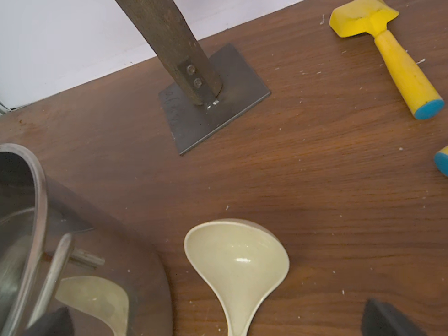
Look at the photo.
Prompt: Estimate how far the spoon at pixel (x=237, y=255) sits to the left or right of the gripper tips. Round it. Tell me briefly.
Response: Just about 3 cm right.

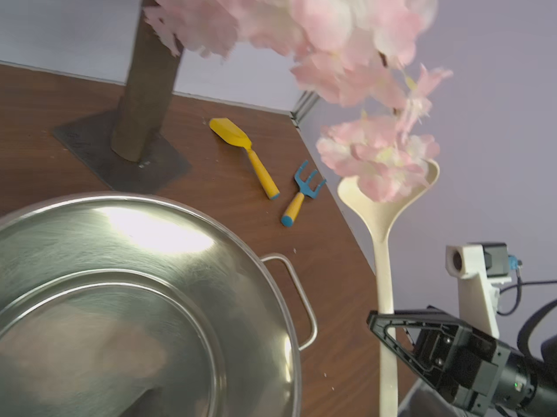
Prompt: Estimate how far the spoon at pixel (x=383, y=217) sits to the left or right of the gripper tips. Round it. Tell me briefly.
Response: Just about 11 cm right.

